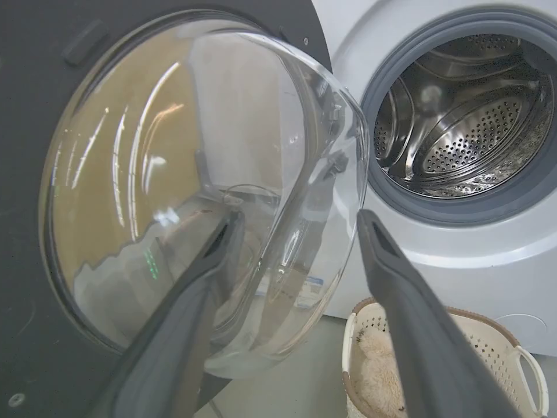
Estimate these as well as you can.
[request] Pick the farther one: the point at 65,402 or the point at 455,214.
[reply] The point at 455,214 is the farther one.
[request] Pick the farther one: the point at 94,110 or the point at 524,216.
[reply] The point at 524,216 is the farther one.
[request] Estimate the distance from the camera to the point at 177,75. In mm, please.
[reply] Looks like 185 millimetres.
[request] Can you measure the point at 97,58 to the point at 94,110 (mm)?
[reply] They're about 29 millimetres apart.
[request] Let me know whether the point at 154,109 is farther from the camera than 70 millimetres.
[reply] Yes
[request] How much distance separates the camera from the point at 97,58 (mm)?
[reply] I'd say 162 millimetres.
